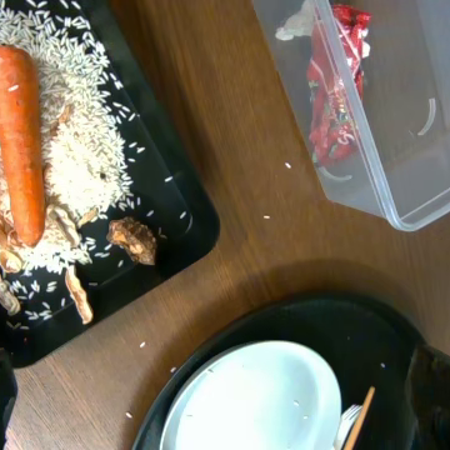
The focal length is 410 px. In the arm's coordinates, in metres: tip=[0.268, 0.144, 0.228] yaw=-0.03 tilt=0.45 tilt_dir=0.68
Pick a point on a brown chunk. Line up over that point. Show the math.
Brown chunk: pixel (131, 236)
Going straight down, the gripper lands at: (108, 221)
Gap right in the picture ≈ 0.015 m
Gap up in the picture ≈ -0.011 m
Picture right, in the arm's axes = (cos(yaw), sin(yaw)) = (cos(-0.03), sin(-0.03)) = (1.000, -0.030)
Picture up, in the arm's axes = (-sin(yaw), cos(yaw)) = (0.030, 1.000)
Move = gap right × picture right + gap up × picture up = 0.015 × (1.000, -0.030) + (-0.011) × (0.030, 1.000) = (0.015, -0.011) m
Goal = tip + move = (0.268, 0.144) + (0.015, -0.011) = (0.283, 0.133) m
Distance to move = √(0.015² + (-0.011)²) = 0.019 m
Lined up already (within 0.02 m)? 0.019 < 0.02, so yes
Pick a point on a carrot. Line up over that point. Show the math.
Carrot: pixel (9, 66)
Going straight down, the gripper lands at: (108, 221)
Gap right in the picture ≈ -0.059 m
Gap up in the picture ≈ 0.104 m
Picture right, in the arm's axes = (cos(yaw), sin(yaw)) = (cos(-0.03), sin(-0.03)) = (1.000, -0.030)
Picture up, in the arm's axes = (-sin(yaw), cos(yaw)) = (0.030, 1.000)
Move = gap right × picture right + gap up × picture up = -0.059 × (1.000, -0.030) + 0.104 × (0.030, 1.000) = (-0.056, 0.106) m
Goal = tip + move = (0.268, 0.144) + (-0.056, 0.106) = (0.212, 0.250) m
Distance to move = √((-0.056)² + 0.106²) = 0.120 m
Lined up already (within 0.02 m)? 0.120 ≥ 0.02, so no
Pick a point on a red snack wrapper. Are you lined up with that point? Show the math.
Red snack wrapper: pixel (331, 136)
Going straight down, the gripper lands at: (108, 221)
Gap right in the picture ≈ 0.166 m
Gap up in the picture ≈ 0.066 m
Picture right, in the arm's axes = (cos(yaw), sin(yaw)) = (cos(-0.03), sin(-0.03)) = (1.000, -0.030)
Picture up, in the arm's axes = (-sin(yaw), cos(yaw)) = (0.030, 1.000)
Move = gap right × picture right + gap up × picture up = 0.166 × (1.000, -0.030) + 0.066 × (0.030, 1.000) = (0.168, 0.061) m
Goal = tip + move = (0.268, 0.144) + (0.168, 0.061) = (0.436, 0.205) m
Distance to move = √(0.168² + 0.061²) = 0.179 m
Lined up (within 0.02 m)? 0.179 ≥ 0.02, so no
